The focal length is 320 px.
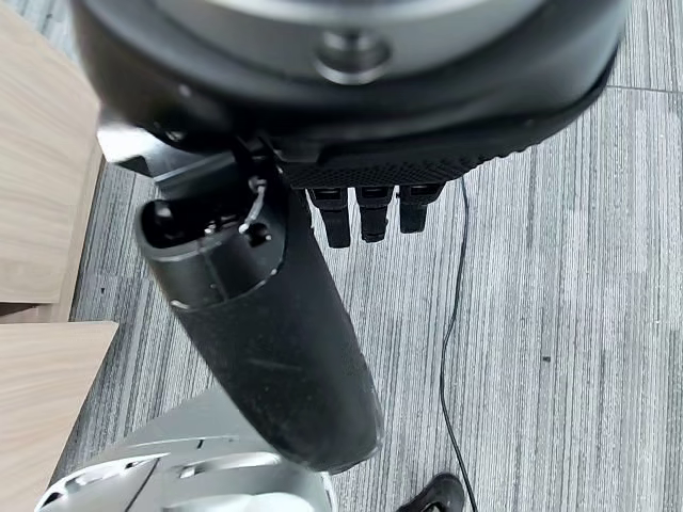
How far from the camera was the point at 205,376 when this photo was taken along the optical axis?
1.878 ft

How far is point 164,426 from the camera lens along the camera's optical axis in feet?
0.508

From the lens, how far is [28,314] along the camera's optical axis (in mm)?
531

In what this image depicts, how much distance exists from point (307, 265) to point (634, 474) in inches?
29.29

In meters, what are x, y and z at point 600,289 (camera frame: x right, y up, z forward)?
(0.452, -0.040, 0.559)

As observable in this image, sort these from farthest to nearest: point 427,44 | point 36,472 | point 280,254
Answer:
point 36,472 → point 280,254 → point 427,44

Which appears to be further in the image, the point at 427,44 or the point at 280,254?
the point at 280,254

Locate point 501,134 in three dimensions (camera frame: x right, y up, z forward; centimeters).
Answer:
(2.8, 2.3, 5.7)

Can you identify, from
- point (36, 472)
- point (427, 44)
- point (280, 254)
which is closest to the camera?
point (427, 44)

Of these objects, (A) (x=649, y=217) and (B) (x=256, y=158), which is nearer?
(B) (x=256, y=158)

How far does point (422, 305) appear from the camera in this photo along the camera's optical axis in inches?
22.62

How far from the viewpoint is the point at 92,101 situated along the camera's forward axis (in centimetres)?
57.9

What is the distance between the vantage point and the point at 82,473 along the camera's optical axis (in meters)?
0.133

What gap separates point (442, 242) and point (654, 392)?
0.427m

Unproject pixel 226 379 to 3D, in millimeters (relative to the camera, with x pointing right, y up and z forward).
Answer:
(-24, -24, 69)

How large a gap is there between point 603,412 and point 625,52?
0.668m

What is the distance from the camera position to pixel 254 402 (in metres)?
0.071

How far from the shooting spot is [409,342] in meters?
0.567

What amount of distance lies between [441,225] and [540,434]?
38.8 centimetres

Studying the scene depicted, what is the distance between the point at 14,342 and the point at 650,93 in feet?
3.733

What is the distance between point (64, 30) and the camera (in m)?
0.646

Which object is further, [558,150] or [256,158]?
[558,150]

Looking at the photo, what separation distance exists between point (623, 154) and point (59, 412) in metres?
1.088
